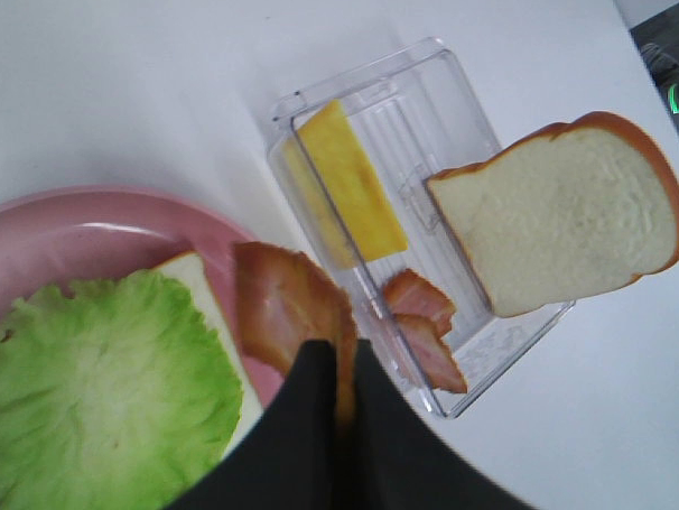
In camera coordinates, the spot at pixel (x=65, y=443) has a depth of 23.6 centimeters.
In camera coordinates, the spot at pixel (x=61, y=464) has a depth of 23.4 centimeters.
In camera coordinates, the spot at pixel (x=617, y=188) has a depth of 29.9 centimeters.
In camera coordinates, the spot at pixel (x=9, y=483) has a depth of 22.5 centimeters.
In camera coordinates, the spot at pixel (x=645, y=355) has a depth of 46.7 centimeters.
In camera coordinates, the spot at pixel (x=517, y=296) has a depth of 36.9 centimeters.
